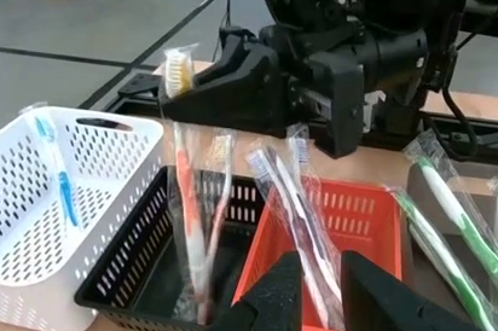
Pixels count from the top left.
Operator: Laying a cloth over one half of the frame, right or left, which half leaves the part of the black bin near (154, 245) covered?
Options: left | right
Robot: left
Operator: If a marble started at the grey bin near (462, 245) and rolled straight toward the left edge of the photo, would it cross the photo's centre line?
Options: no | yes
Robot: yes
